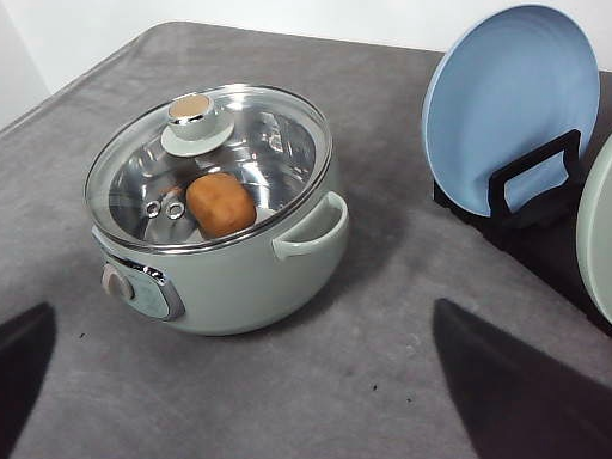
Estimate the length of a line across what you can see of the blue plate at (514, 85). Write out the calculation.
True size ≈ 19.5 cm
Edges: (427, 156), (591, 47)
Size in pixels = √((591 - 427)² + (156 - 47)²) = 197 px
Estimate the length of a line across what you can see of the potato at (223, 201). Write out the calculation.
True size ≈ 5.5 cm
Edges: (196, 217), (244, 190)
Size in pixels = √((244 - 196)² + (217 - 190)²) = 55 px
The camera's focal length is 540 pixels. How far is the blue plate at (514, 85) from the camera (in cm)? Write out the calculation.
Depth = focal length × true size / size in pixels = 540 × 19.5 / 197 = 53.5 cm
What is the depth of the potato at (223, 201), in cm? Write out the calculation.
Depth = focal length × true size / size in pixels = 540 × 5.5 / 55 = 54.0 cm
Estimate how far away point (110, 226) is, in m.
0.483
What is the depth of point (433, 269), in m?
0.526
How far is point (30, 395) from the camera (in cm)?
10.3
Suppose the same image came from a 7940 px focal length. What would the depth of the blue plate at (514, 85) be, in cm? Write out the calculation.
Depth = focal length × true size / size in pixels = 7940 × 19.5 / 197 = 785.9 cm
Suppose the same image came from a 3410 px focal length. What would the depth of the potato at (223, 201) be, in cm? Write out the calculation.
Depth = focal length × true size / size in pixels = 3410 × 5.5 / 55 = 341.0 cm
